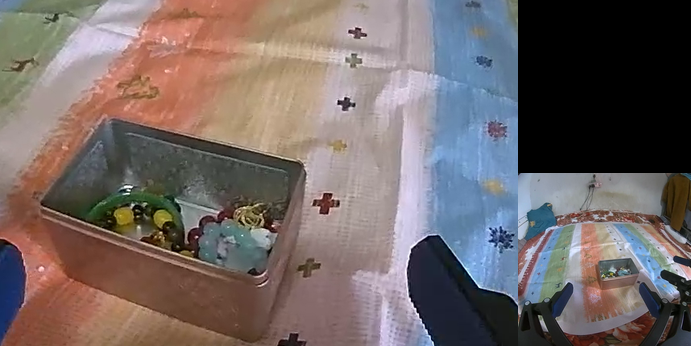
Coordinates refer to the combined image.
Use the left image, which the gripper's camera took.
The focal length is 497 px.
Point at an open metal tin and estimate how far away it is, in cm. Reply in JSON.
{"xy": [178, 288], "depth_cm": 25.8}
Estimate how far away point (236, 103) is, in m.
0.437
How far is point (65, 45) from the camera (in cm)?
51.0
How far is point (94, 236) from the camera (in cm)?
25.9
